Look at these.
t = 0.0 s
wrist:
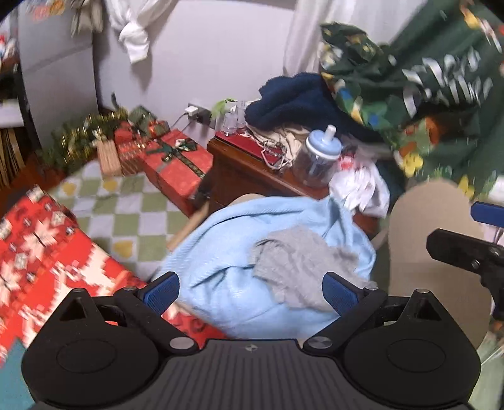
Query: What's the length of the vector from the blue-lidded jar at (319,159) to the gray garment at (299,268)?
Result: 296 mm.
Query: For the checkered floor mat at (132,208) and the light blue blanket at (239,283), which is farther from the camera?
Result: The checkered floor mat.
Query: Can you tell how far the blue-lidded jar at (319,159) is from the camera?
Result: 543 mm.
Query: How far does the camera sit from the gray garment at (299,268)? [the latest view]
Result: 372 mm.
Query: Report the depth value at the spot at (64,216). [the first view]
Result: 367 mm.
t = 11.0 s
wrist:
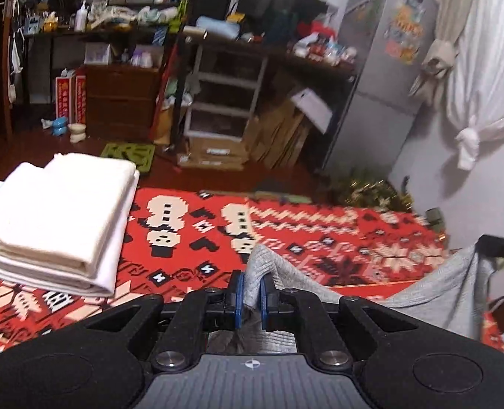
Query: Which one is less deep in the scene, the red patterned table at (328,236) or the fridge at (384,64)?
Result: The red patterned table.
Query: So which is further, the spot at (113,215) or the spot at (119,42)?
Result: The spot at (119,42).
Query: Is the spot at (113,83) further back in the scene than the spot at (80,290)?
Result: Yes.
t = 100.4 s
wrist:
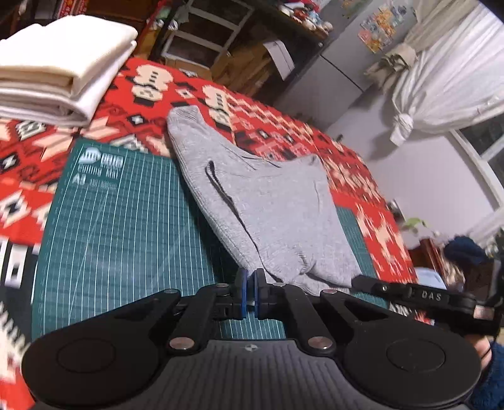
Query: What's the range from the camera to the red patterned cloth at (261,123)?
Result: 424 mm.
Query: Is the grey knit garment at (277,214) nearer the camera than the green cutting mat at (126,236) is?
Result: No.
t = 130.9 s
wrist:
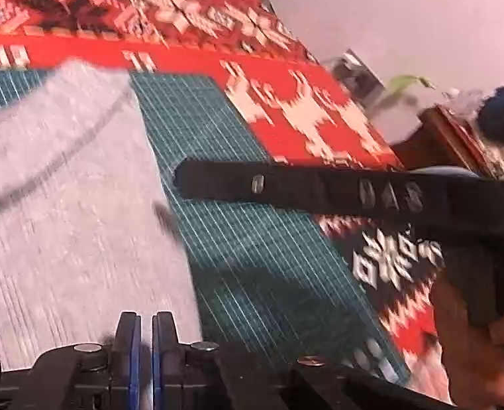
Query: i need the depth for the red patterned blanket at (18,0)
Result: 343 mm.
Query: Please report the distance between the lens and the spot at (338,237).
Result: 395 mm.
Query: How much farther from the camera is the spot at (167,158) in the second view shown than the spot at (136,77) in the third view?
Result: 1276 mm.
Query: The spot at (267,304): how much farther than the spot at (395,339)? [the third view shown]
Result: 49 mm.
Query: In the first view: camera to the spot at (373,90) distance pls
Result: 394 mm.
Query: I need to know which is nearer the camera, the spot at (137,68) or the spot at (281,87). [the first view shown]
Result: The spot at (281,87).
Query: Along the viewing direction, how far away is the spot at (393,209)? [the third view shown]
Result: 1272 mm.
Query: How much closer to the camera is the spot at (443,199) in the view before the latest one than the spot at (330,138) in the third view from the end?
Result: 638 mm.
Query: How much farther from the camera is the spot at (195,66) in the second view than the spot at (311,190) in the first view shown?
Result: 1012 mm.
